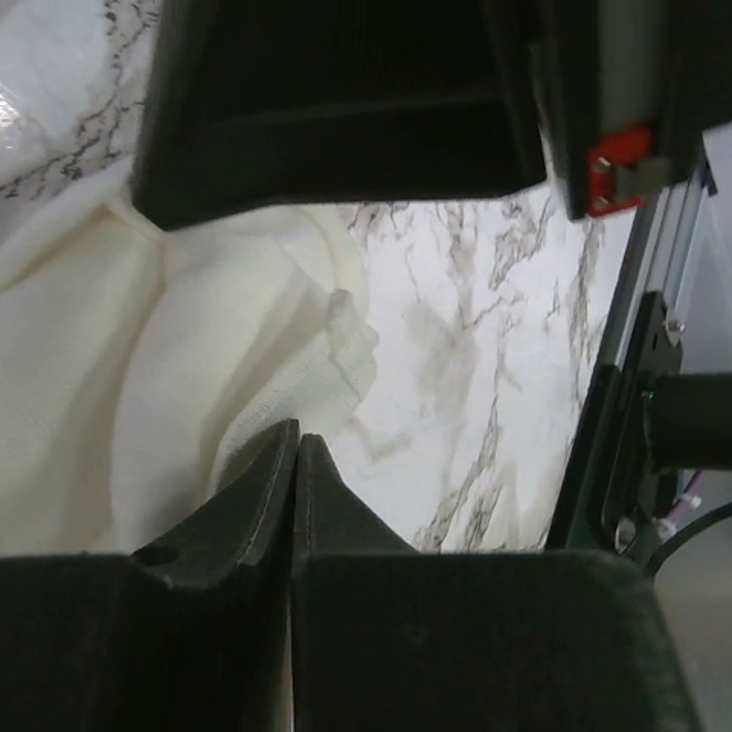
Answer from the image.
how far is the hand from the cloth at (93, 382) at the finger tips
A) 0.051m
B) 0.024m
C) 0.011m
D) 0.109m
A)
